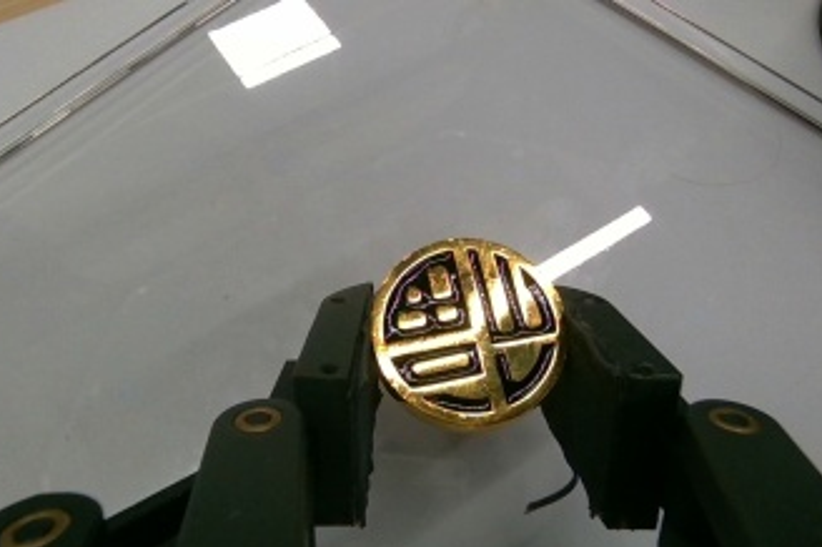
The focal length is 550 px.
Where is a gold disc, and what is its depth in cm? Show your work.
Location: (467, 337)
Opposite edges: (372, 333), (562, 333)
Span in the image = 562 - 372 = 190 px
Real span ~ 2.9 cm
Distance = focal length * real span / span in the image = 550 * 2.9 / 190 = 8.4 cm
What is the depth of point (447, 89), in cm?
15.9
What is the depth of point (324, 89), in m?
0.16
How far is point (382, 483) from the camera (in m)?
0.12
